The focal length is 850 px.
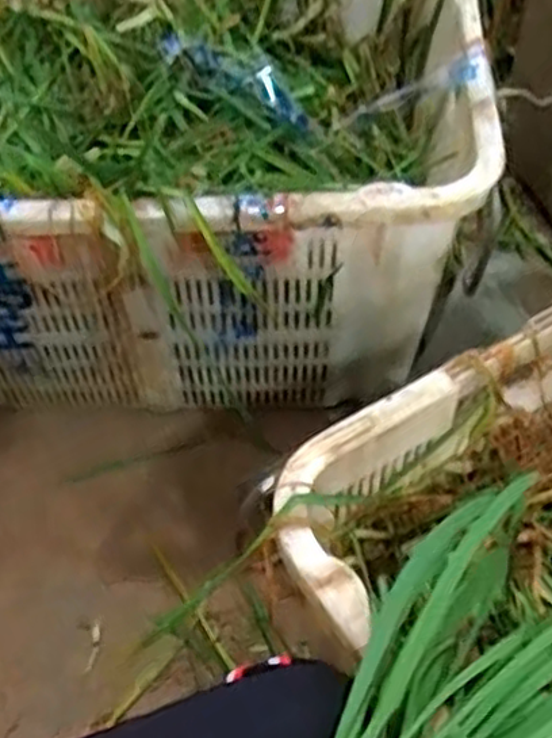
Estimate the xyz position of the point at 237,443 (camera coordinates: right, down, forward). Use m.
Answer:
(-0.051, 0.097, 1.066)

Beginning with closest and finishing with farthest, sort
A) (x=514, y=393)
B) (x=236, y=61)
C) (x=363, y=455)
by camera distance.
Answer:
(x=363, y=455)
(x=514, y=393)
(x=236, y=61)

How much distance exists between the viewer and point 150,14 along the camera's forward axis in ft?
3.477

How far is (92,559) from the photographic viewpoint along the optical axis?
3.159 feet

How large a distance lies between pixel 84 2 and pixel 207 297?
20.45 inches

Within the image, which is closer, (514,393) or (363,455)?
(363,455)

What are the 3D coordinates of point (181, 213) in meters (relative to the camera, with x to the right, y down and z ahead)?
(-0.089, -0.137, 0.800)

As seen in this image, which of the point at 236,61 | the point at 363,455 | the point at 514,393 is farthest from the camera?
the point at 236,61

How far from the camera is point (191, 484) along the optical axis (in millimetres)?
1040

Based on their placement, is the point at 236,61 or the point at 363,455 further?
the point at 236,61

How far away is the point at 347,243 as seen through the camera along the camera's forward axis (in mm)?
846

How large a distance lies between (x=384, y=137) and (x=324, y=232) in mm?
294

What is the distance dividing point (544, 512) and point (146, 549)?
1.522ft

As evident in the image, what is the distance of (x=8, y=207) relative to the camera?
80.7 centimetres

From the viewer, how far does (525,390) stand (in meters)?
0.738

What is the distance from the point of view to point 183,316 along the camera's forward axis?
0.938m

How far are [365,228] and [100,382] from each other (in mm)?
401

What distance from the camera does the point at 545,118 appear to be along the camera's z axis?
1.271m

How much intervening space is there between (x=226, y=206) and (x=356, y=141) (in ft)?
0.996

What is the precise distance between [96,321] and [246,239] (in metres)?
0.223

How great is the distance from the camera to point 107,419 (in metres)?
1.110

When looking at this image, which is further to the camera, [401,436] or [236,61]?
[236,61]

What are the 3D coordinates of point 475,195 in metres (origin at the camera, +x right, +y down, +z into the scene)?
(0.171, -0.145, 0.795)
